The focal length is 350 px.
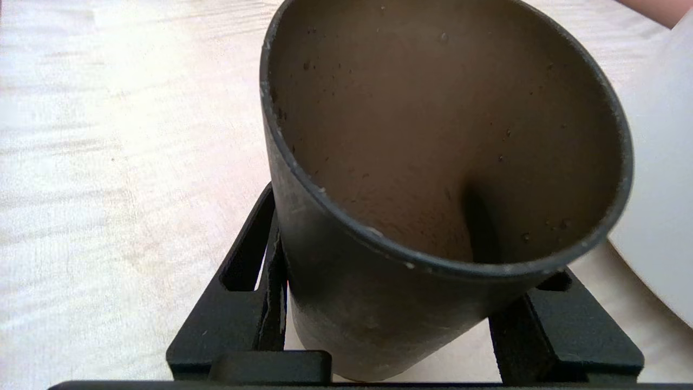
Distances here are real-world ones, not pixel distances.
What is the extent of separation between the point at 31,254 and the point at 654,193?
0.279m

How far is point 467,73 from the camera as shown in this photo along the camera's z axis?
10.2 cm

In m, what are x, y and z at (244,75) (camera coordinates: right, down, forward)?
(-0.073, -0.089, 0.251)

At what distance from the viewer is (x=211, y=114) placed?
22.0 cm

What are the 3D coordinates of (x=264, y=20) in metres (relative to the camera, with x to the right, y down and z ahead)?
(-0.071, -0.155, 0.303)

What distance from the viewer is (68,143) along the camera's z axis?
18.8 centimetres

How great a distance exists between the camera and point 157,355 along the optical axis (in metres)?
0.130

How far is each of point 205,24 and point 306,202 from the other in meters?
0.294

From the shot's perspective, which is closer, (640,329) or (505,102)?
(505,102)

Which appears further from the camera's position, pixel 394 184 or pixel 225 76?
pixel 225 76

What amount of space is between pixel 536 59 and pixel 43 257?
0.194 m

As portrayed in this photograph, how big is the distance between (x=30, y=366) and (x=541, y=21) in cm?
19.0

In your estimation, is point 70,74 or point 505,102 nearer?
point 505,102

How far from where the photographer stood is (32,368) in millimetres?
122

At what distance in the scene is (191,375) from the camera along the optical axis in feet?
0.227

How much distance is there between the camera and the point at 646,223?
17.0 cm

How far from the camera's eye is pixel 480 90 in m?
0.101
